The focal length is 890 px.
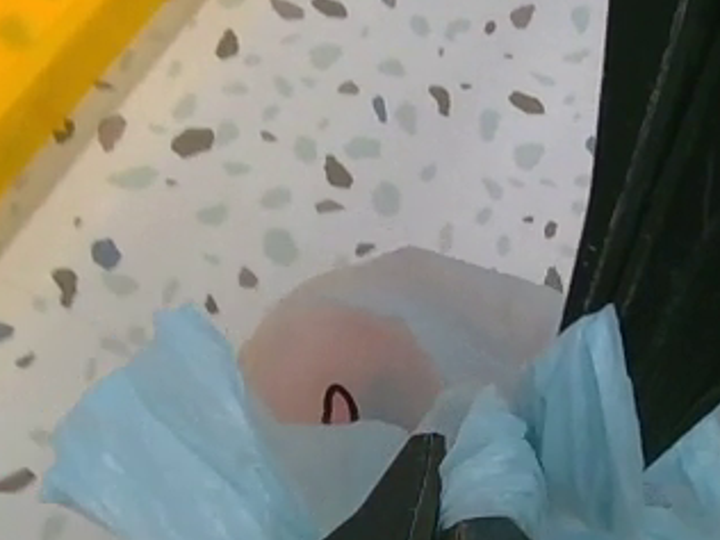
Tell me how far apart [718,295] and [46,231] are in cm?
36.0

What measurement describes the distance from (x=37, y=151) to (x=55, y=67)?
5.3cm

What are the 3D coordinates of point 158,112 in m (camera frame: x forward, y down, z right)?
(0.456, -0.076, -0.096)

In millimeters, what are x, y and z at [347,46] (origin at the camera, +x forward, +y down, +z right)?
(487, -119, -5)

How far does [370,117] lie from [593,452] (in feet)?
1.187

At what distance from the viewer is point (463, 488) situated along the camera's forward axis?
11.7cm

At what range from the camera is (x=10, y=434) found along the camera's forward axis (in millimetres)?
381

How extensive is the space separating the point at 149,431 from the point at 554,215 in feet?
1.101

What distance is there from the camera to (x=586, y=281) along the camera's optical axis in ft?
0.404

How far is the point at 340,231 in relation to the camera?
1.431 feet

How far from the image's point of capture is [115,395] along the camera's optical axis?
150 millimetres

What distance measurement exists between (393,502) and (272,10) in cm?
41.8

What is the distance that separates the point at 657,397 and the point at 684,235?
2.6 centimetres

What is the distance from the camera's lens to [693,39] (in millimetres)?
106

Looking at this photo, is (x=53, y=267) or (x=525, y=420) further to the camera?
(x=53, y=267)

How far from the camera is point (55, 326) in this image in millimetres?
403

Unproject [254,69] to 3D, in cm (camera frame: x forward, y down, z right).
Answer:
(47.3, -10.2, -5.3)

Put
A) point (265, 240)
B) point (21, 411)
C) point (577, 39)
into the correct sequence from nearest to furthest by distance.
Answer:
point (21, 411) → point (265, 240) → point (577, 39)

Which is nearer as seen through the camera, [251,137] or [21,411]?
[21,411]

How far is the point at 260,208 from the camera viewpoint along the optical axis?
0.437 metres

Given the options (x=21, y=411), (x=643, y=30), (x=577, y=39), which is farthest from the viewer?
(x=577, y=39)

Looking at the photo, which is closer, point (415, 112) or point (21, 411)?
point (21, 411)

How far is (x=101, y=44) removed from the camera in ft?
1.460
